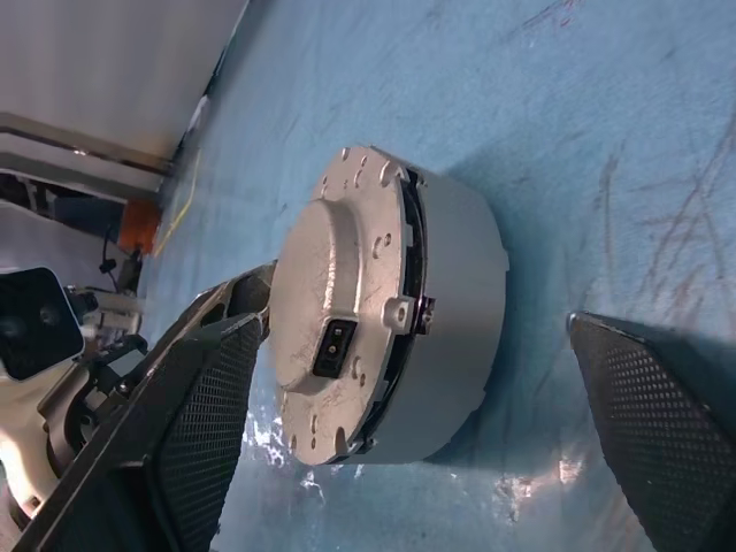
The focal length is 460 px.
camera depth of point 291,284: 13 cm
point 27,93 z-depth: 76 cm
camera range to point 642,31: 11 cm
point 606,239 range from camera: 11 cm
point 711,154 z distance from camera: 9 cm
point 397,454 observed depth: 12 cm
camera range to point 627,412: 8 cm
